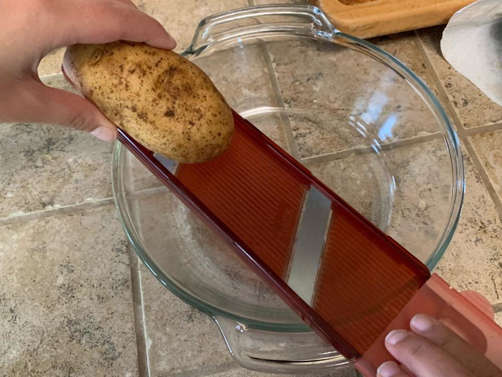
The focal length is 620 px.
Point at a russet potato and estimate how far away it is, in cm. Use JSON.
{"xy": [154, 98], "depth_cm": 39.6}
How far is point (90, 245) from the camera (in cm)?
50.3
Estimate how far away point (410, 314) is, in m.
0.39
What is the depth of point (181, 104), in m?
0.40
